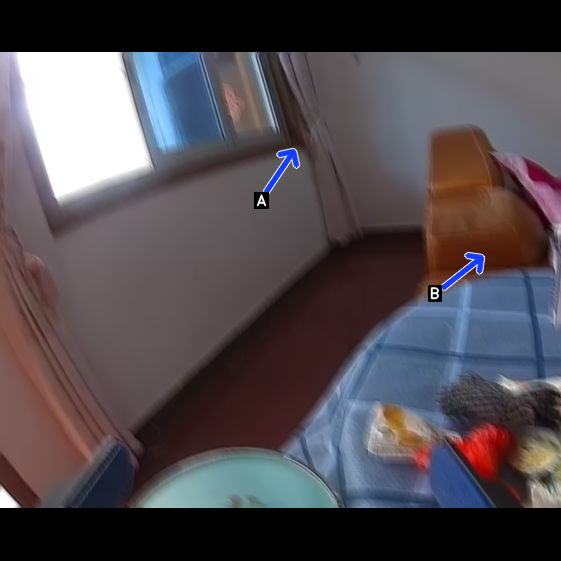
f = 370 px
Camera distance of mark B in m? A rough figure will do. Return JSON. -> {"estimate_m": 1.1}
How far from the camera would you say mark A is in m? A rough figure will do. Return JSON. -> {"estimate_m": 2.3}
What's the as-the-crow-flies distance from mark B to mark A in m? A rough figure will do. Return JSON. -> {"estimate_m": 1.6}
